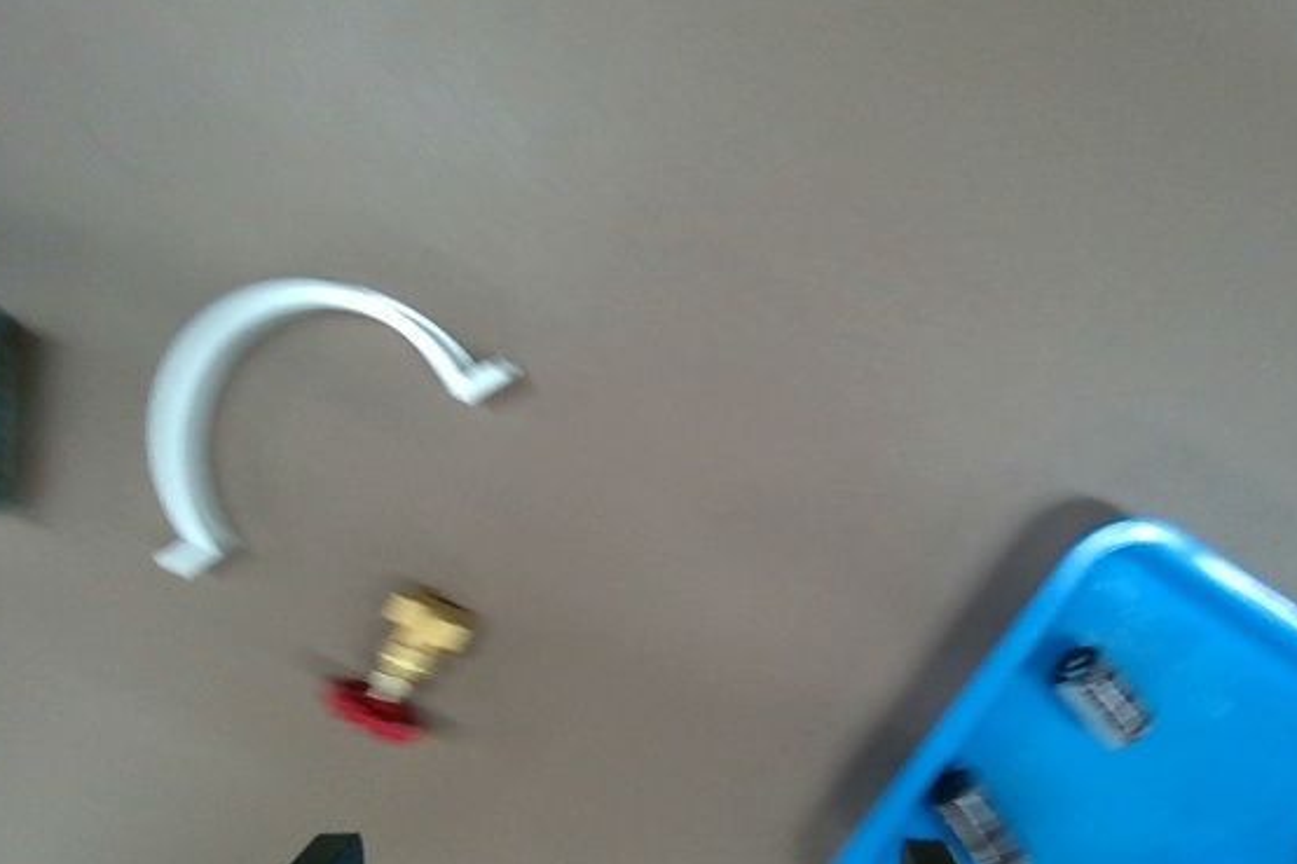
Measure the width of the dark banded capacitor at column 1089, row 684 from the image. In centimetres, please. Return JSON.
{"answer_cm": 3.0}
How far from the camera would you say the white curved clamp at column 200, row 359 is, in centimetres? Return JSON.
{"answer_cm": 43.2}
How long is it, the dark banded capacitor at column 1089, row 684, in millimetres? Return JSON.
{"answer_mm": 55}
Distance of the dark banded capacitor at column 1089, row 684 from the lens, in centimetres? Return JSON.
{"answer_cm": 44.8}
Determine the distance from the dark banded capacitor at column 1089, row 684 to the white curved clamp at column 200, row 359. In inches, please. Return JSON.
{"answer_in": 18.2}
